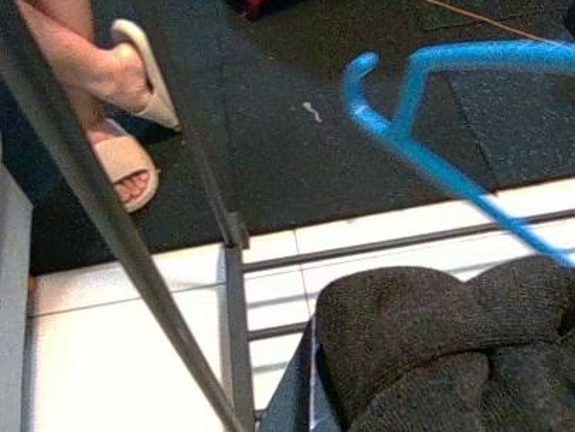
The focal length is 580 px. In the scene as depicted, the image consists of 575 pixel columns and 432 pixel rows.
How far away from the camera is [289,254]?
95.6cm

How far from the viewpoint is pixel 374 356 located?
7.7cm

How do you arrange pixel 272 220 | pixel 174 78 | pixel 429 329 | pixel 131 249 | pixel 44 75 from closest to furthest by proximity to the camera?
pixel 429 329 < pixel 44 75 < pixel 131 249 < pixel 174 78 < pixel 272 220

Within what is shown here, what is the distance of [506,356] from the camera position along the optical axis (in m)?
0.073

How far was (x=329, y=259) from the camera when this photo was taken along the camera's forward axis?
0.929 metres

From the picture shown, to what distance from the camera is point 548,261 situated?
0.281 feet

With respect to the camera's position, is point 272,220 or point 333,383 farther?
point 272,220

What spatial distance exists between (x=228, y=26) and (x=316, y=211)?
558 mm

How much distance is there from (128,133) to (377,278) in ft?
3.429

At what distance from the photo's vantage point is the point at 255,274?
93.6 cm

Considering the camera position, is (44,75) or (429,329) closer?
(429,329)

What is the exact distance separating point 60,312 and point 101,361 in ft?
0.398

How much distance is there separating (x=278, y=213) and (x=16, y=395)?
1.603ft

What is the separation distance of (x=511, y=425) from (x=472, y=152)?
1.019 metres

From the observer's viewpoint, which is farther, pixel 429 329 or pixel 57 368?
pixel 57 368

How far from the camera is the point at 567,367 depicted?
0.072m

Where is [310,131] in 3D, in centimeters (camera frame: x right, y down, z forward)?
(4.6, -16.2, 110.6)

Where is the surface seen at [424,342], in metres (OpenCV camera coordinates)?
(0.018, 0.017, 0.074)

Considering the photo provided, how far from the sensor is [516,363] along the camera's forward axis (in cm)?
7.1

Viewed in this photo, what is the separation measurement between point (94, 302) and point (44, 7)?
1.480 ft

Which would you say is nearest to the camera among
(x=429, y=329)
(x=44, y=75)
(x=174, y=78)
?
(x=429, y=329)

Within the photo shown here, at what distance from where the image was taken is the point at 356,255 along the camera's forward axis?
0.924 m

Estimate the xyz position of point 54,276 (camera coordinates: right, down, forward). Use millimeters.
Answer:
(-387, 102, 976)
